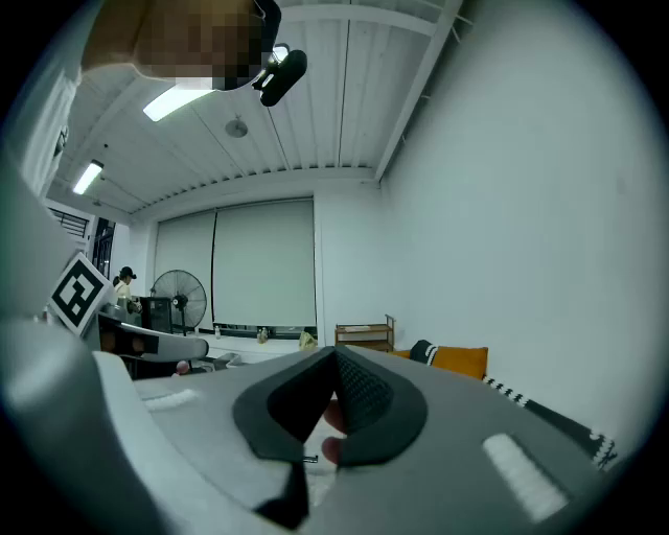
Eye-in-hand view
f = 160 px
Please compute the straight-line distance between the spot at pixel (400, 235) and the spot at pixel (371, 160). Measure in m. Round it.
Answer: 1.2
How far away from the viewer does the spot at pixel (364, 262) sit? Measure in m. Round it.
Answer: 2.1
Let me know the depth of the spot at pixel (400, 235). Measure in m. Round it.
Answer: 1.8
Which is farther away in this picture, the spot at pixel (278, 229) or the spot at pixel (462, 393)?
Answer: spot at pixel (278, 229)
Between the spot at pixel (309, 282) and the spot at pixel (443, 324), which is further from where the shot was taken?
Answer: spot at pixel (309, 282)
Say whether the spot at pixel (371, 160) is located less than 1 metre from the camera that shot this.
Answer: No
